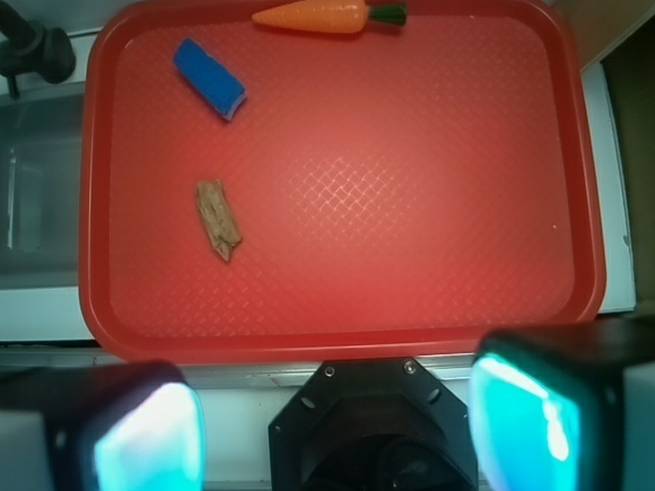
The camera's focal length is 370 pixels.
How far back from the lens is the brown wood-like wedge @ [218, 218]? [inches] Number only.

11.4

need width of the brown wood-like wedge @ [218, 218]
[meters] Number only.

0.024

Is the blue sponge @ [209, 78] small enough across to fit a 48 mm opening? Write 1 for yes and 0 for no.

1

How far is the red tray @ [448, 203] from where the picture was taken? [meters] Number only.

0.299

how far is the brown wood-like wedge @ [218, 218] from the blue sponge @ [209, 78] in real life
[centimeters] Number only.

11.4

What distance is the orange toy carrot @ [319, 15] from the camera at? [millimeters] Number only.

295

